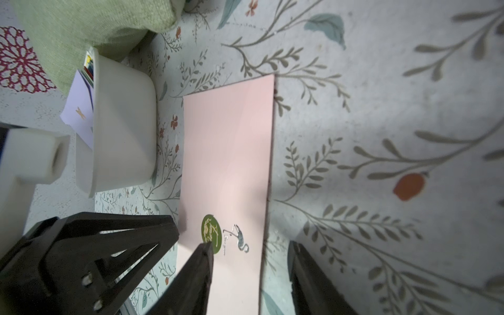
Tell me the along-axis distance from the gripper's tips to the round green-gold seal.
1.8 inches

Euclidean distance, fingertips → the pink envelope?
3.6 inches

The round green-gold seal on the left side of the tool?
Yep

